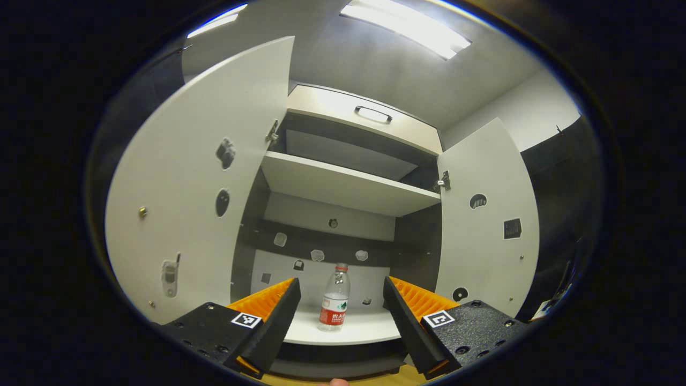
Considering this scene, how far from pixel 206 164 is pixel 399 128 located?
1.690 ft

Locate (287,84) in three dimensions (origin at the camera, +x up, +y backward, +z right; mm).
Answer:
(310, -322, -134)

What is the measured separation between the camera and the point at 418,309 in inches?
3.10

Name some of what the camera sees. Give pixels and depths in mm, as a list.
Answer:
- white two-door cabinet [348, 187]: 464 mm

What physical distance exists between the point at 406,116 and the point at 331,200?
17.25 inches

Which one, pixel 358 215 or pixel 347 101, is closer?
pixel 347 101

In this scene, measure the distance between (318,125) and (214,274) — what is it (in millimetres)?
490

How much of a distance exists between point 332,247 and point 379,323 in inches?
14.20

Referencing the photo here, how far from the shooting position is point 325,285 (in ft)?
1.81

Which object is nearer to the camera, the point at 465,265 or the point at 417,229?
the point at 465,265

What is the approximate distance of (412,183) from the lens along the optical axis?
60.2cm

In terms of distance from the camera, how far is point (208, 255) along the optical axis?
0.17 meters

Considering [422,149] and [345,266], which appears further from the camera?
[422,149]

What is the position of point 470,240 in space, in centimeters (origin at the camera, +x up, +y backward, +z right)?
(-11.5, -29.8, 29.2)

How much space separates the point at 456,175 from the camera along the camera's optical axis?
1.290 feet

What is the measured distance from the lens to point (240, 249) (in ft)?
1.09

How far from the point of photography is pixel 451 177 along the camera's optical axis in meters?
0.41

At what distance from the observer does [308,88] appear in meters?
0.46
